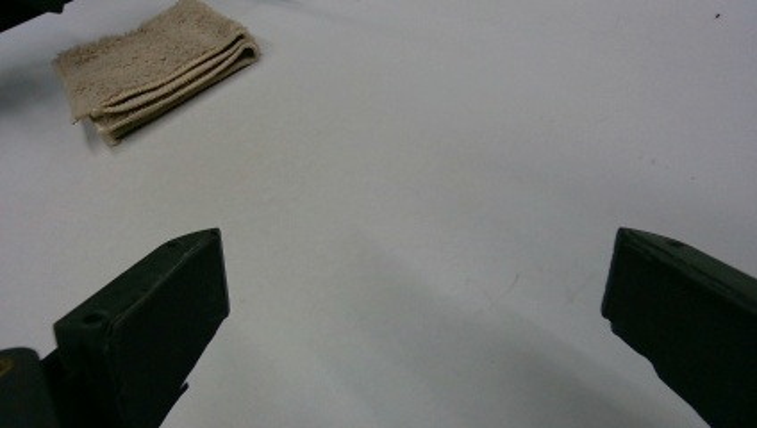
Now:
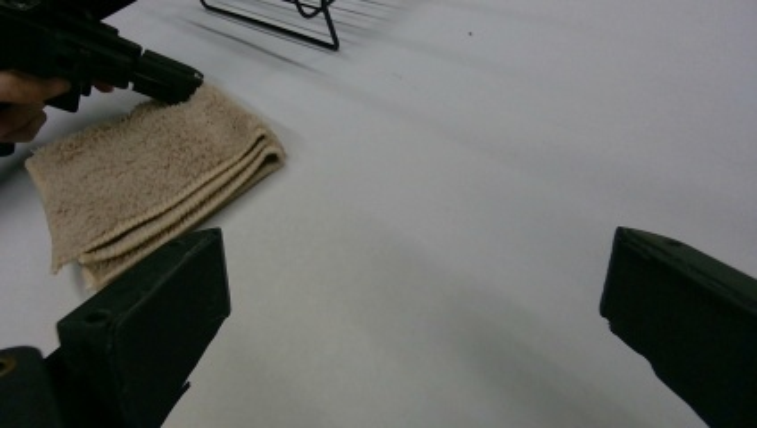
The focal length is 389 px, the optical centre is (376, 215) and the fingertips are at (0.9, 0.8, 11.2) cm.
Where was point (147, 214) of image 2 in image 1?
[145, 87]
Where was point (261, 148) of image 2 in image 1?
[240, 44]
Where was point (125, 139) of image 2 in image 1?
[132, 46]
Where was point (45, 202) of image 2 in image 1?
[66, 86]
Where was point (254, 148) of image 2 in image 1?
[234, 44]
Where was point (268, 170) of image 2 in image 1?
[246, 62]
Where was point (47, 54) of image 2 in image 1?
out of view
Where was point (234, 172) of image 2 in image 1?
[217, 60]
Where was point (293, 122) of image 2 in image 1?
[268, 33]
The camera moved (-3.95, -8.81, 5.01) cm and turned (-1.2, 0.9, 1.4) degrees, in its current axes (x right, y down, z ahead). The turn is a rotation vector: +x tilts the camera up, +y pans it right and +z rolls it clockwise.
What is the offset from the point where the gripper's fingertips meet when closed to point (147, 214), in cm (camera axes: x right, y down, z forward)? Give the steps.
Same point in image 1: (145, 87)
Lens distortion: small
With the camera's turn undone = (145, 87) rotated by (1.2, -0.9, -1.4) degrees = (132, 82)
Shift in y = 82 - 214 = -132 px
Pixels from centre = 82 - 215 = -133 px
Depth = (focal length * move down - pixels from centre * move ahead) / shift = (389 * (-8.81) - (-133) * 5.01) / (-132) = (-3427.09 - (-666.33)) / (-132) = -2760.76 / (-132) = 20.9 cm
Right of the camera ≈ -12.5 cm
Down from the camera ≈ 0.0 cm
Offset = (right, down, depth) - fingertips = (-12.5, 0.0, 20.9) - (0.9, 0.8, 11.2) = (-13.4, -0.8, 9.7) cm
Would closing now pinch that exact spot? no
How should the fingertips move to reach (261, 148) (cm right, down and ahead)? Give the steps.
Same point in image 1: (240, 44)
Lens distortion: small
With the camera's turn undone = (240, 44) rotated by (1.2, -0.9, -1.4) degrees = (227, 37)
Shift in y = 37 - 148 = -111 px
Pixels from centre = 37 - 215 = -178 px
Depth = (focal length * move down - pixels from centre * move ahead) / shift = (389 * (-8.81) - (-178) * 5.01) / (-111) = (-3427.09 - (-891.78)) / (-111) = -2535.31 / (-111) = 22.8 cm
Right of the camera = (x - centre x) * depth / focal length = (261 - 376) * 22.8 / 389 = -6.7 cm
Down from the camera = (y - centre y) * depth / focal length = (148 - 215) * 22.8 / 389 = -3.9 cm
Offset = (right, down, depth) - fingertips = (-6.7, -3.9, 22.8) - (0.9, 0.8, 11.2) = (-7.6, -4.7, 11.6) cm
Would closing now pinch that exact spot? no
